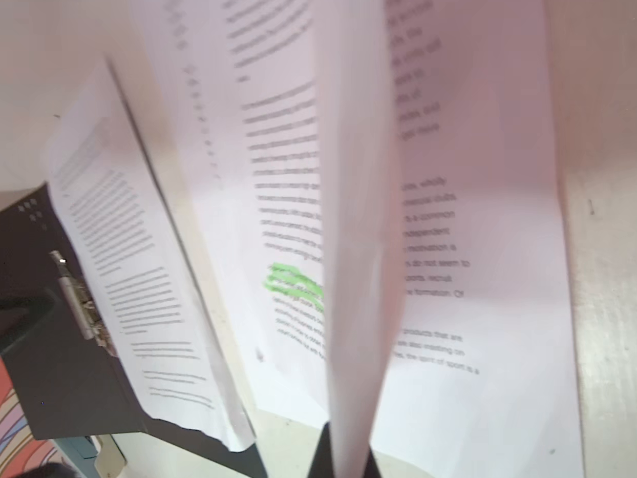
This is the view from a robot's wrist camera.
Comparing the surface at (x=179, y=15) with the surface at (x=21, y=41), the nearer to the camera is the surface at (x=179, y=15).
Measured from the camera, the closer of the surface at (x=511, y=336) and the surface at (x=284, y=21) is the surface at (x=511, y=336).
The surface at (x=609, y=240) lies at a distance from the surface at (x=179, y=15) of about 21.9 cm.
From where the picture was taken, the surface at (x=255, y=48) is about 16.6 cm away.
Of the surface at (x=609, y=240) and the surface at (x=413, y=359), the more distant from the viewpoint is the surface at (x=413, y=359).
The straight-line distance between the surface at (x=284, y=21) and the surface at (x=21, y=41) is 31.3 cm.
